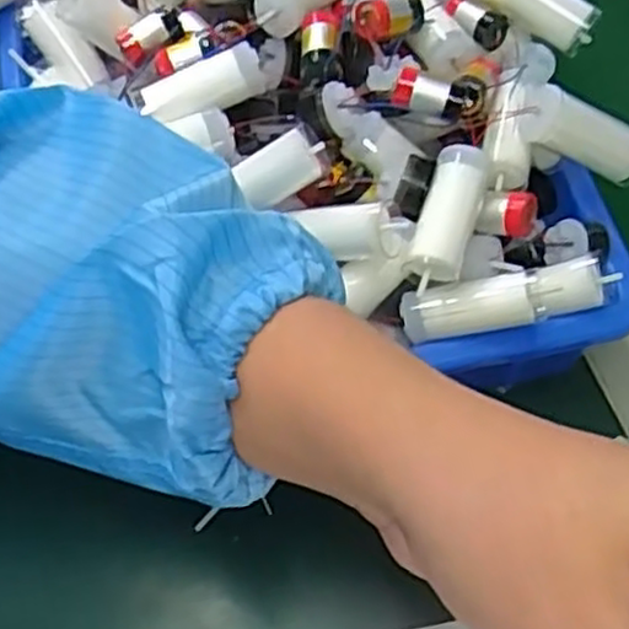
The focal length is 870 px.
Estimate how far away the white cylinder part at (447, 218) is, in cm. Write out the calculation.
Edge pixels: (468, 145), (421, 292)
True size ≈ 5.7 cm
Size in pixels = √((468 − 421)² + (292 − 145)²) = 154 px
Depth = focal length × true size / size in pixels = 870 × 5.7 / 154 = 32.2 cm
